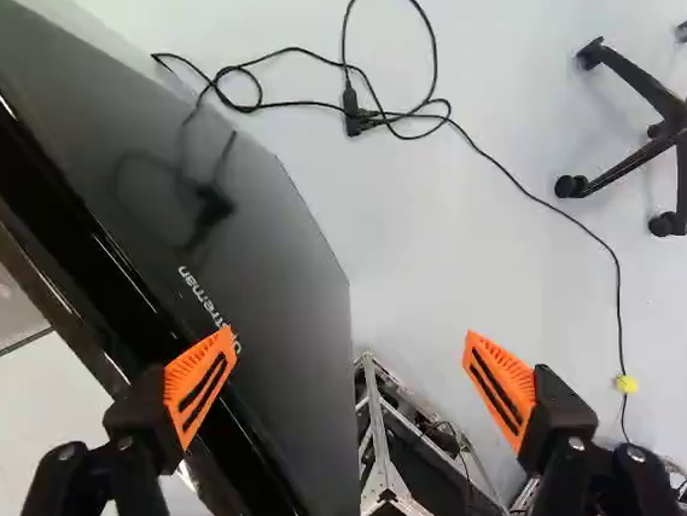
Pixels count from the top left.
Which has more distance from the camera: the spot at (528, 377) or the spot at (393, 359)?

That's the spot at (393, 359).

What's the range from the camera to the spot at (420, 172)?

90.6cm or so.

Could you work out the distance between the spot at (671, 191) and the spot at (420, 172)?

84.6cm or so.

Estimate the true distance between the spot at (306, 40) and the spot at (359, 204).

Around 47.5cm, point to point.

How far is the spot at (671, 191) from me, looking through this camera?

It's roughly 91.7cm from the lens.

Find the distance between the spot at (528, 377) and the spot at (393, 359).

It comes to 94.2cm.

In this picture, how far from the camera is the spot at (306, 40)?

Somewhere near 83.9cm.

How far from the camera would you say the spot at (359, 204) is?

Somewhere near 92.2cm.

